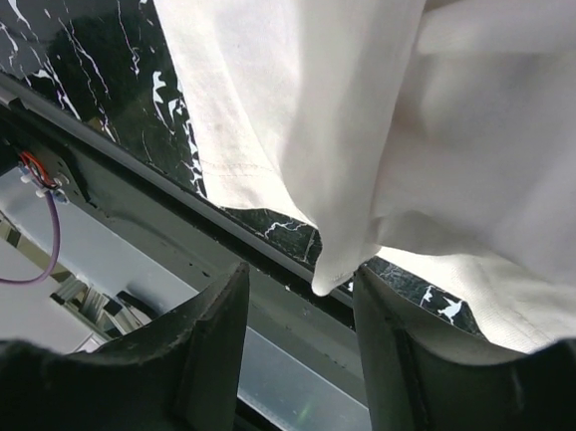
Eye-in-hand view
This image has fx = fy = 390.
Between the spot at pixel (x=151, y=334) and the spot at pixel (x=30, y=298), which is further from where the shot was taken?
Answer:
The spot at pixel (x=30, y=298).
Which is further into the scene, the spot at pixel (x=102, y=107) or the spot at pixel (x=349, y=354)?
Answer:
The spot at pixel (x=349, y=354).
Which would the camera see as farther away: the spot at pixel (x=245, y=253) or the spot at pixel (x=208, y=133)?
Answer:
The spot at pixel (x=245, y=253).
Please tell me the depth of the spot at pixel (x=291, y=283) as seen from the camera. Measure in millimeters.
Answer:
Roughly 271 mm.
